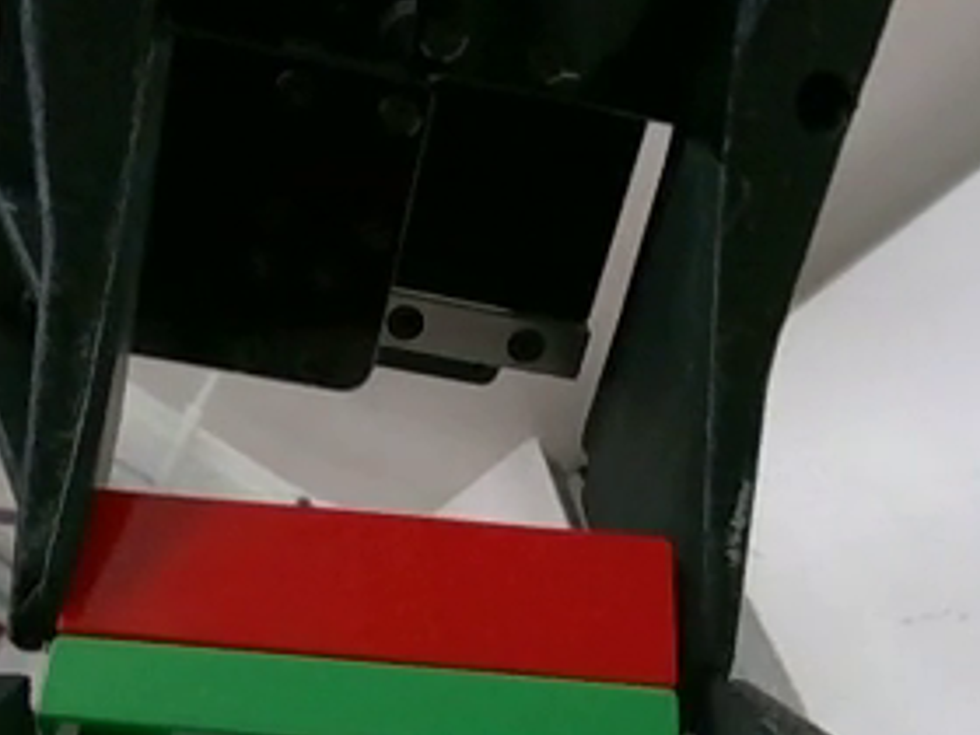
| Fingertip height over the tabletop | 33 cm |
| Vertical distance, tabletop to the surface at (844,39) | 33 cm |
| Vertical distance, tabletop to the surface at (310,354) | 34 cm |
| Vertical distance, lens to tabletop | 41 cm |
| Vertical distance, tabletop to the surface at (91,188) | 38 cm |
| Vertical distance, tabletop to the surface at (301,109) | 37 cm |
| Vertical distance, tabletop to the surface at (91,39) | 39 cm |
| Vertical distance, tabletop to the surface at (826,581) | 0 cm |
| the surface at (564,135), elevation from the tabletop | 34 cm |
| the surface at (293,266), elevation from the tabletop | 35 cm |
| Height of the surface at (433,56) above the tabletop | 36 cm |
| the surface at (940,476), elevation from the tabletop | 0 cm |
